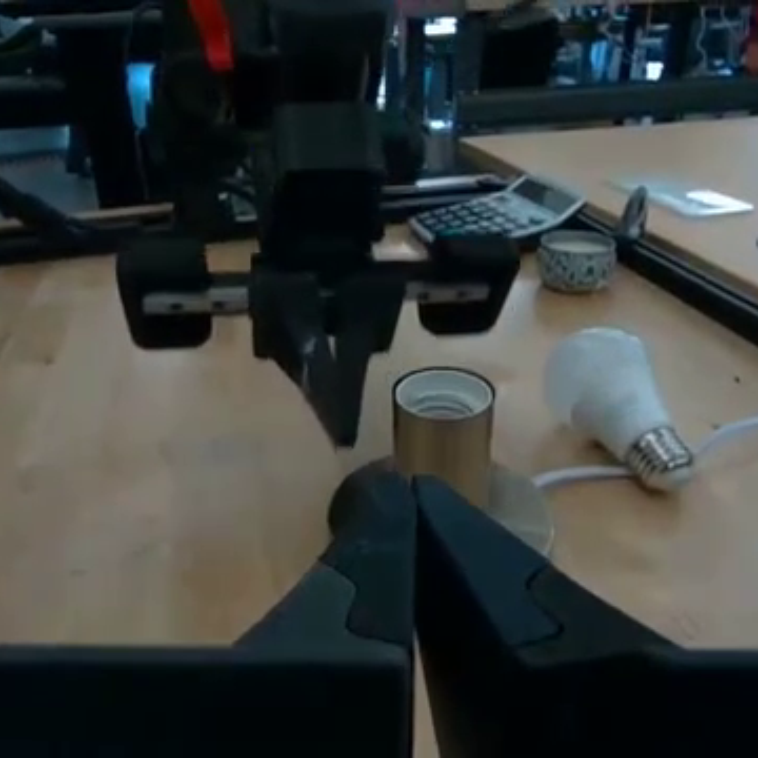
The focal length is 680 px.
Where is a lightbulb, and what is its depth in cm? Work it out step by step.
Pixel: (603, 399)
Edges: (577, 332), (643, 480)
Apparent span = sqrt((643 - 577)^2 + (480 - 332)^2) = 162 px
Real span: about 8.4 cm
Depth = focal length * real span / apparent span = 680 * 8.4 / 162 = 35.3 cm
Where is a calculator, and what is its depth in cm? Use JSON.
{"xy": [533, 207], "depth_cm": 66.5}
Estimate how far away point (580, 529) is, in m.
0.311
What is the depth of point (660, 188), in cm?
81.9
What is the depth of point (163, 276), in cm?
31.4
